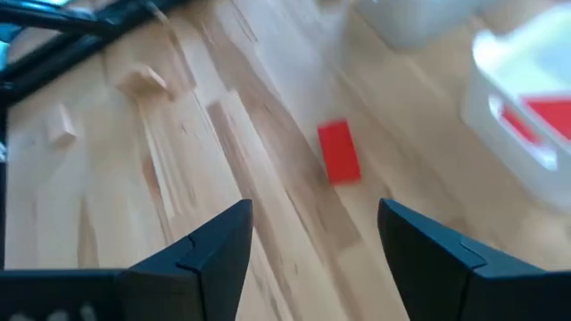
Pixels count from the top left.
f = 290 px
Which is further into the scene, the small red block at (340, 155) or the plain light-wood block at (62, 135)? plain light-wood block
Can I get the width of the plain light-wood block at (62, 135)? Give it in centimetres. 3.7
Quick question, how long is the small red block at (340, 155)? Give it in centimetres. 6.3
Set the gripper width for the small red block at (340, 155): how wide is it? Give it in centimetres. 2.9
